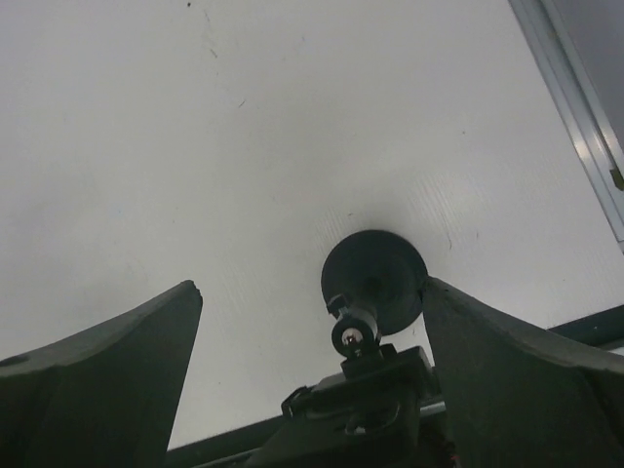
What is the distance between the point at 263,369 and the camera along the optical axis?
1.451 feet

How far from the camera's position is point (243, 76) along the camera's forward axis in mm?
425

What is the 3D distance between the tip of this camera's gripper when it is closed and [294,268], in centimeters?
27.7

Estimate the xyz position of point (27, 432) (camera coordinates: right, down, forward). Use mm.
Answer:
(-46, 31, 61)

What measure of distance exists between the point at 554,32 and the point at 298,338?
40.9 cm

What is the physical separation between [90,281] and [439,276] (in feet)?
1.415

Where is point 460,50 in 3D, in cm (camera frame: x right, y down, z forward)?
(14.6, -18.7, 37.2)

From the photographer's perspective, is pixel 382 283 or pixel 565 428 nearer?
pixel 565 428

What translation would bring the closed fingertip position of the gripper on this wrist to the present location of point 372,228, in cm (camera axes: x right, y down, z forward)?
(6.4, -2.9, 25.3)

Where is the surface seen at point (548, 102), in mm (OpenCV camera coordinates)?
(224, -130, 358)

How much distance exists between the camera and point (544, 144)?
0.361 meters

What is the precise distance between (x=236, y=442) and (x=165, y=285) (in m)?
0.210

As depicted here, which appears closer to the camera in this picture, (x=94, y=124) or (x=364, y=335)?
(x=364, y=335)

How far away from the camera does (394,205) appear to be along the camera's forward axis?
0.396 meters

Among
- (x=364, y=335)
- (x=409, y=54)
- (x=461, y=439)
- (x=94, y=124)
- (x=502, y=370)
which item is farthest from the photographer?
(x=94, y=124)

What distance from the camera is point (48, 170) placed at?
0.494m

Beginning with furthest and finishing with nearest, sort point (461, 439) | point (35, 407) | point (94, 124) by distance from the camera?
point (94, 124)
point (461, 439)
point (35, 407)

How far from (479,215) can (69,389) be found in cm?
37.7

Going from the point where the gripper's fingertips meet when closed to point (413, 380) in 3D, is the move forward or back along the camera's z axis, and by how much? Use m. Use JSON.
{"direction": "forward", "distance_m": 0.065}

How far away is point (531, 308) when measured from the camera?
37.2cm

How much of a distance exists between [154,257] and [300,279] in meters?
0.187

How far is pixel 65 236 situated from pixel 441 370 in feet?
1.713

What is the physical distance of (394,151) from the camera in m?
0.393

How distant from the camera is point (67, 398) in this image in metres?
0.069

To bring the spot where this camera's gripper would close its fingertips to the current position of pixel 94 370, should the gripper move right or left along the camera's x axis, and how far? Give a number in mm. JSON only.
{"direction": "left", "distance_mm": 44}

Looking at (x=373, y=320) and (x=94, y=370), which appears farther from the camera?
(x=373, y=320)

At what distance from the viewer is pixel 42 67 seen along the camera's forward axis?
0.485m
